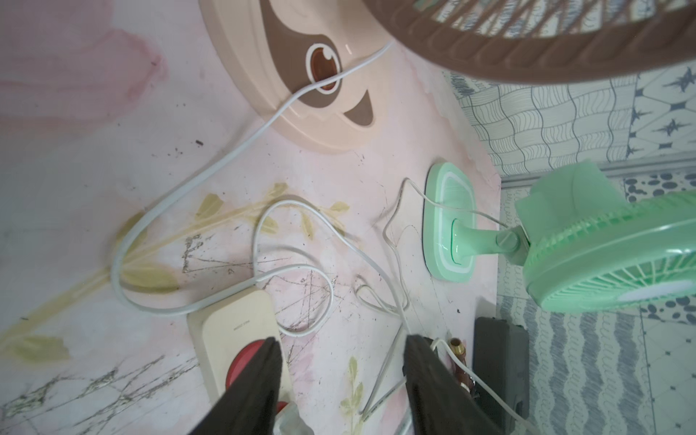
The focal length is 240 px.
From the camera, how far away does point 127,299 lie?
0.141 meters

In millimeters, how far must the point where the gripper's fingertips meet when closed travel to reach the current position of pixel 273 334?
97

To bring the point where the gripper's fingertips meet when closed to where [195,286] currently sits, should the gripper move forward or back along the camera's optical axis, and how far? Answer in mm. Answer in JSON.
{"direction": "forward", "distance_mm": 70}

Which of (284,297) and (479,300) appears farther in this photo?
(479,300)

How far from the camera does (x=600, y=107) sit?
19.89 inches

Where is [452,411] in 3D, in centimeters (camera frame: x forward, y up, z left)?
(6.1, -4.7, -2.7)

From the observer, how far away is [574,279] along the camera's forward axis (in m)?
0.257

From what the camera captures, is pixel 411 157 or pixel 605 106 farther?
pixel 605 106

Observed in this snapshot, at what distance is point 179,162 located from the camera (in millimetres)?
162

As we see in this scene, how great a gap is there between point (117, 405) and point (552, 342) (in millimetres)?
839

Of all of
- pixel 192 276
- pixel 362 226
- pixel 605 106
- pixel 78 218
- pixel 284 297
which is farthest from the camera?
pixel 605 106

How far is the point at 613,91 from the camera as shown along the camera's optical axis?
1.541ft

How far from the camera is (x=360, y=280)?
11.10 inches

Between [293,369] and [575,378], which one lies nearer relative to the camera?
[293,369]

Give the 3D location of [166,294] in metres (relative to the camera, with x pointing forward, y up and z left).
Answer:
(0.154, -0.049, 0.111)

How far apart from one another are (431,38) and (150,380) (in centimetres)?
23.5

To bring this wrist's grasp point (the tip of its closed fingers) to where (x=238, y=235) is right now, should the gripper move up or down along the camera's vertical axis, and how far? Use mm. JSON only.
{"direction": "up", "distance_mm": 33}

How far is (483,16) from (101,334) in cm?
23.9

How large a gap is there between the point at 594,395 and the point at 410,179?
2.143 ft

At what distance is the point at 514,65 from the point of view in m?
0.100

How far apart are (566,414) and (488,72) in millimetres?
810

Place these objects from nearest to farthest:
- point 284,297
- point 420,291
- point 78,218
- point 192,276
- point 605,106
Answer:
point 78,218 → point 192,276 → point 284,297 → point 420,291 → point 605,106

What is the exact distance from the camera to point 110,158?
13.8 cm

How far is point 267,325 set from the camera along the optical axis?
17.0 cm

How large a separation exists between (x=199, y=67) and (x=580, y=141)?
2.652ft

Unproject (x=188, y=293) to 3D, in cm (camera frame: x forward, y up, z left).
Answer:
(16.3, -5.1, 10.3)

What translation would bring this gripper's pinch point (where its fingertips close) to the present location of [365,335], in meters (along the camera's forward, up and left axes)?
(0.188, -0.084, -0.026)
